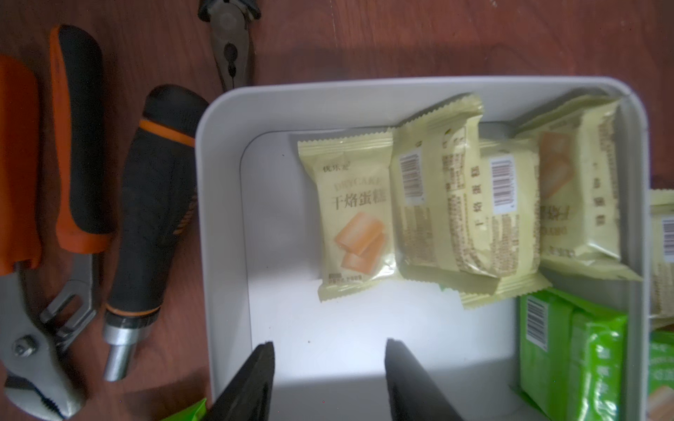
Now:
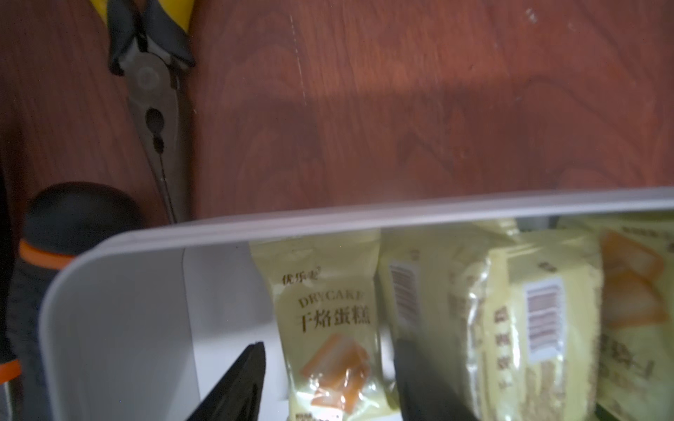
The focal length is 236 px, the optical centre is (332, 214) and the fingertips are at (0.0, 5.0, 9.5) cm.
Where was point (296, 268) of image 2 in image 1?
[333, 162]
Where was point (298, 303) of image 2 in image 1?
[334, 187]
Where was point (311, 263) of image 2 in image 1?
[343, 159]
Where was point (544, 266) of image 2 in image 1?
[502, 151]
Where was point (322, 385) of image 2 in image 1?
[349, 251]
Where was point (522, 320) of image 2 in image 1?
[488, 181]
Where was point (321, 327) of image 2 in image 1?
[349, 207]
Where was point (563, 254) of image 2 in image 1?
[515, 146]
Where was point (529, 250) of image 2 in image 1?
[493, 144]
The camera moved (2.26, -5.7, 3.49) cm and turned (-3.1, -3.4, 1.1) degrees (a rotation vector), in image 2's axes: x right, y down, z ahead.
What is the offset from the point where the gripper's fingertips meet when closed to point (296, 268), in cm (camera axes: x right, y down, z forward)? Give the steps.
Match in image 1: (333, 162)
Lens distortion: small
Corrected for the turn = (333, 162) rotated by (3.1, 3.4, -1.1) degrees = (346, 148)
Shift in y = 148 - 268 = -120 px
Pixels from centre = 148 - 214 = -66 px
Depth = (focal length * move down - pixels from centre * move ahead) / shift = (236 * (-5.7) - (-66) * 3.49) / (-120) = (-1345.2 - (-230.34)) / (-120) = -1114.86 / (-120) = 9.3 cm
Right of the camera = (x - centre x) * depth / focal length = (296 - 332) * 9.3 / 236 = -1.4 cm
Down from the camera = (y - centre y) * depth / focal length = (268 - 214) * 9.3 / 236 = 2.1 cm
From the fingertips = (right, down, depth) - fingertips = (-1.4, 2.1, 9.3) - (0.0, 5.0, 9.5) = (-1.4, -2.9, -0.2) cm
Between the fingers? no
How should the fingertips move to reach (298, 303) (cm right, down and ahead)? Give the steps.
Match in image 1: (334, 187)
Lens distortion: small
Corrected for the turn = (334, 187) rotated by (3.1, 3.4, -1.1) degrees = (347, 174)
Shift in y = 174 - 303 = -129 px
Pixels from centre = 174 - 214 = -40 px
Depth = (focal length * move down - pixels from centre * move ahead) / shift = (236 * (-5.7) - (-40) * 3.49) / (-129) = (-1345.2 - (-139.6)) / (-129) = -1205.6 / (-129) = 9.3 cm
Right of the camera ≈ -1.3 cm
Down from the camera ≈ 3.3 cm
From the fingertips = (right, down, depth) - fingertips = (-1.3, 3.3, 9.3) - (0.0, 5.0, 9.5) = (-1.3, -1.7, -0.2) cm
Between the fingers? maybe
